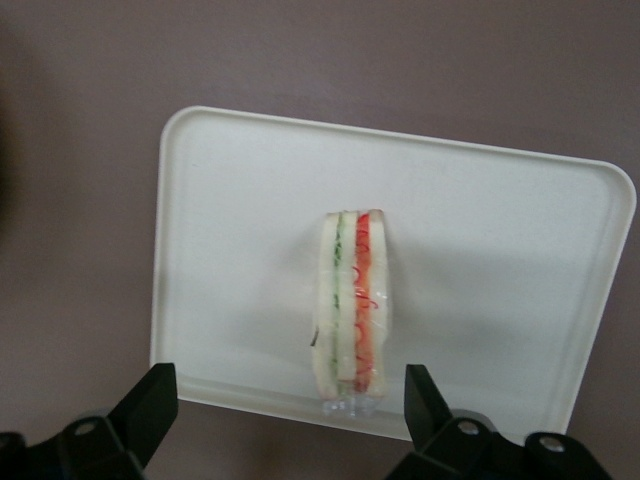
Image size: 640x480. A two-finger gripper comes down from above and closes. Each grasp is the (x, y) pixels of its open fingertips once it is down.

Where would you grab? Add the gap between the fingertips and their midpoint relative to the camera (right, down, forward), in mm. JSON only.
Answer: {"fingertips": [[304, 304], [401, 310]], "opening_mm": 76, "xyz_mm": [24, 49, 306]}

